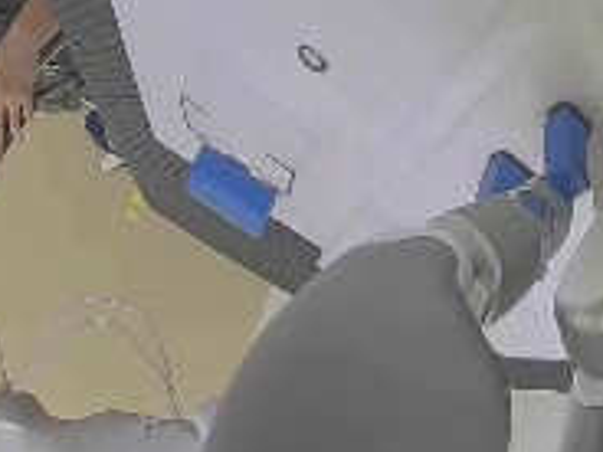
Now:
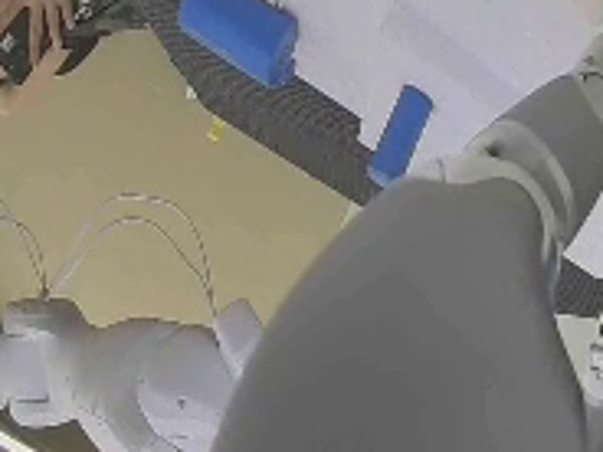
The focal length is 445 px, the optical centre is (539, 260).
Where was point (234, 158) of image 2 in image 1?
[156, 242]
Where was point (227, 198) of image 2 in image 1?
[150, 282]
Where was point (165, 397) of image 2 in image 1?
out of view
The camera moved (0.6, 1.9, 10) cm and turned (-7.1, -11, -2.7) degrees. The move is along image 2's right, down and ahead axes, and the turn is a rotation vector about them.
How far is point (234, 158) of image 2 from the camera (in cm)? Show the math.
In image 1: (156, 242)
Lens distortion: too large to triangulate
Depth by eye ≈ 154.8 cm
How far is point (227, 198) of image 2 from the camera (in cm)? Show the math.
In image 1: (150, 282)
Lens distortion: too large to triangulate
Depth by eye ≈ 154.5 cm
